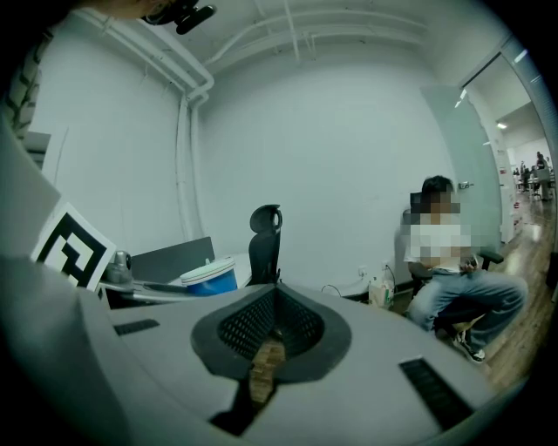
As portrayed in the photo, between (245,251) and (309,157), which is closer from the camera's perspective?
(309,157)

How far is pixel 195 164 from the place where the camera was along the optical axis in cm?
125.4

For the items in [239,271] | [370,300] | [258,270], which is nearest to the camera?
[258,270]

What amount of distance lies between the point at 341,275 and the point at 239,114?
2.125m

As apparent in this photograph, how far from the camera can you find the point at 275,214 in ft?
2.833

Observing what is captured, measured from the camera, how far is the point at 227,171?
1347mm

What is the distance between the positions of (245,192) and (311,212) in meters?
0.697

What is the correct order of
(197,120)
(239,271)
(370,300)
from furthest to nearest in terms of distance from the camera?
(197,120) → (370,300) → (239,271)

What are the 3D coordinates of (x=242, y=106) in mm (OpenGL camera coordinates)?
(-403, 1389, -1266)

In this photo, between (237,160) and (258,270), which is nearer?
(258,270)

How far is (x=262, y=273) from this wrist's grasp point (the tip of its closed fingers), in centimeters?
74.5

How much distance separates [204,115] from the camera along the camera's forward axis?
137.4cm

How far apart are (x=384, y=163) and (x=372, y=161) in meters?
0.133

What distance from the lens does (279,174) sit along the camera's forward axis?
1.252 metres

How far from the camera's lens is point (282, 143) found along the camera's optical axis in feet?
3.996

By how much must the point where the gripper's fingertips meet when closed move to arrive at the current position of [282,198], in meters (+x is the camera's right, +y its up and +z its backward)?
(0.062, 0.285, -1.160)

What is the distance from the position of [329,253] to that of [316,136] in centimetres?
115.8

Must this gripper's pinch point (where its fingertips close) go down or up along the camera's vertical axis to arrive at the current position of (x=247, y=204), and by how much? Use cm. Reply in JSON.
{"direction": "up", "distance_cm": 23.7}

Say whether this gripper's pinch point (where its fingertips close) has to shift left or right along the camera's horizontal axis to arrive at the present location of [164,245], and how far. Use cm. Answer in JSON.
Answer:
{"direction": "left", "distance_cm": 90.1}

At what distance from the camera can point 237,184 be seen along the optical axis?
133.7 centimetres

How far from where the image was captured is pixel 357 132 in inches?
41.10

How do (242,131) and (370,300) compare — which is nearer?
(370,300)

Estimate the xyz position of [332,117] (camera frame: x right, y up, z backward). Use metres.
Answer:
(0.575, 1.075, -1.083)

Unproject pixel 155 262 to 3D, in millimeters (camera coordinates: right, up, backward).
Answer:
(-801, -270, -676)

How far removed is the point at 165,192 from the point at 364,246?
1.893 metres

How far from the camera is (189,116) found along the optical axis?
122.6 centimetres

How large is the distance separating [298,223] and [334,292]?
826 millimetres
